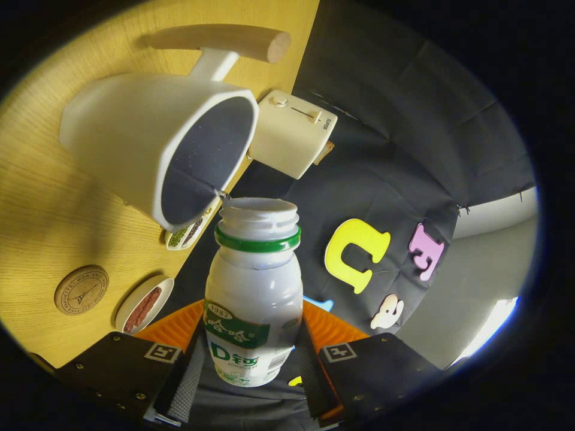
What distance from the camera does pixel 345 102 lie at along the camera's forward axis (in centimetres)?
88.3

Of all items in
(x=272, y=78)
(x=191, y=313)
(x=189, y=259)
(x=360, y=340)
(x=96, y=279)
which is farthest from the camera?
(x=189, y=259)

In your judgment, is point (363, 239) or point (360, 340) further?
point (363, 239)

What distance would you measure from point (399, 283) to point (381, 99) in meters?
1.096

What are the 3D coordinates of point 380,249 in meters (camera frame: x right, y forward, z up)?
(0.458, 0.865, -0.178)

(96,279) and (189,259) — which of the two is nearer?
(96,279)

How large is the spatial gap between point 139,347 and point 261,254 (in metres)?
0.078

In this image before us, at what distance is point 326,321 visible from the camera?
0.104m

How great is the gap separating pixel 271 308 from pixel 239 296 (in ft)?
0.053

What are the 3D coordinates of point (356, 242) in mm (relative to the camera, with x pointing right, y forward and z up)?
(307, 826, -133)

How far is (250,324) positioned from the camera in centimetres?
7.9

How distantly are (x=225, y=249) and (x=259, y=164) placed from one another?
0.718 meters

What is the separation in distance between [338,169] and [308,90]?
0.563m

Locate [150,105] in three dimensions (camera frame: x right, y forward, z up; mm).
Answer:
(-38, 39, 39)

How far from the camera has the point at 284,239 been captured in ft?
0.278

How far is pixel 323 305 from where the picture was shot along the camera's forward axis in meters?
0.742

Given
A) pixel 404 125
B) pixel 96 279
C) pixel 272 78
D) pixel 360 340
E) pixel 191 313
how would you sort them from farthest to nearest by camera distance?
pixel 404 125
pixel 272 78
pixel 96 279
pixel 191 313
pixel 360 340

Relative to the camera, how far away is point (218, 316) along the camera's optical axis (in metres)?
0.082

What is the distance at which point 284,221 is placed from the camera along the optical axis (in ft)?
0.275

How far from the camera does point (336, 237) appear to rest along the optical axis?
0.800m

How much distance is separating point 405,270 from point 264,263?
111.7cm

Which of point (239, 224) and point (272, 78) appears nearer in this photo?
point (239, 224)

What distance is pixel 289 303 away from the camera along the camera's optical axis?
89 mm
